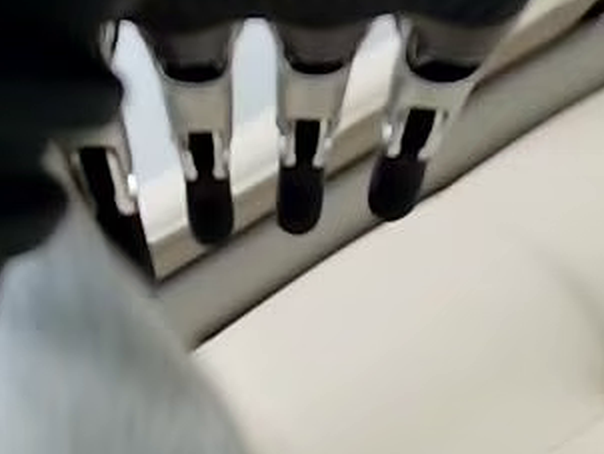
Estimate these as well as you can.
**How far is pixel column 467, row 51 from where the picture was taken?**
10.8 centimeters

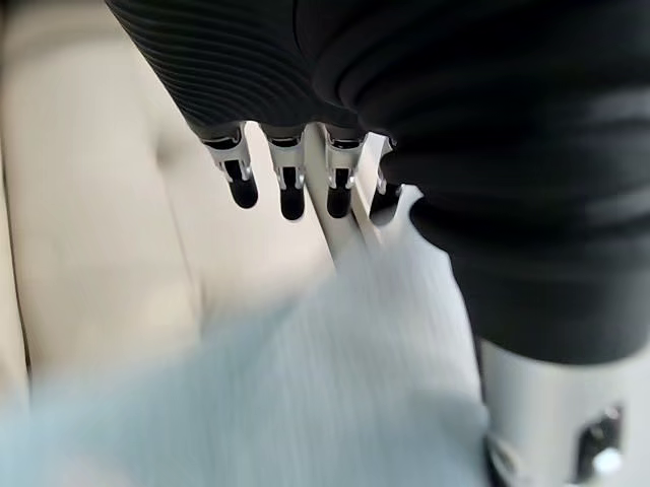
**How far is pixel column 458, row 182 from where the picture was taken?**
6.1 centimeters

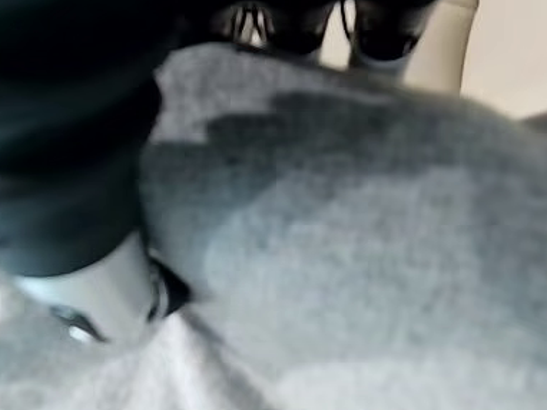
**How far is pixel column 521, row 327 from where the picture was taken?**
8.2 centimeters

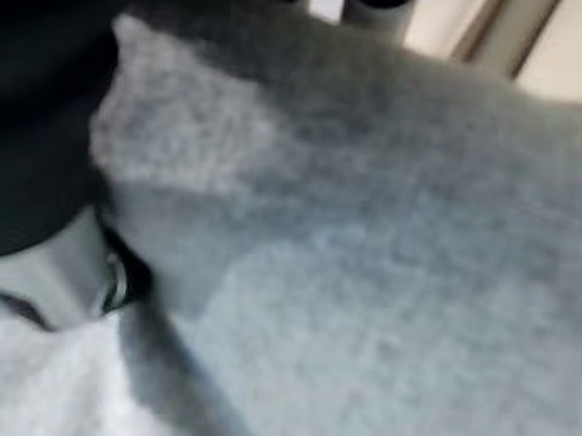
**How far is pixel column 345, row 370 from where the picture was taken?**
8.2 centimeters

